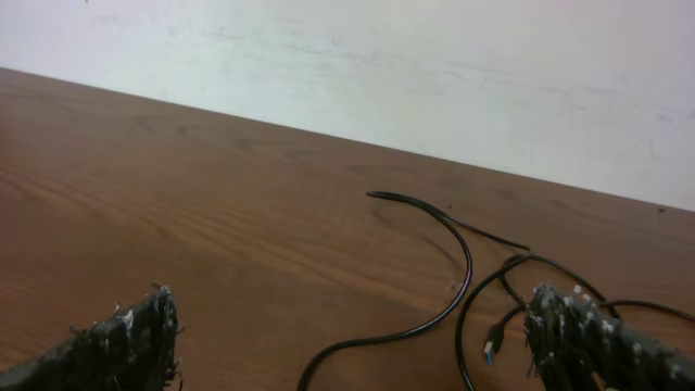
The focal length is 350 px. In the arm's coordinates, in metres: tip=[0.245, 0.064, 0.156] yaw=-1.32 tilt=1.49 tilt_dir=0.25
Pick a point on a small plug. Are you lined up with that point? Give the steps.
Small plug: at (494, 349)
Where the gripper would land, going straight down: below the image
Gap right in the image ≈ 0.137 m
Gap up in the image ≈ 0.122 m
Image right, in the arm's axes = (cos(yaw), sin(yaw)) = (cos(-1.32), sin(-1.32)) = (0.248, -0.969)
Image up, in the arm's axes = (-sin(yaw), cos(yaw)) = (0.969, 0.248)
Move = gap right × image right + gap up × image up = 0.137 × (0.248, -0.969) + 0.122 × (0.969, 0.248) = (0.152, -0.102) m
Goal = tip + move = (0.245, 0.064) + (0.152, -0.102) = (0.397, -0.038) m
Length of the move = √(0.152² + (-0.102)²) = 0.183 m
Lined up (within 0.02 m)? 0.183 ≥ 0.02, so no
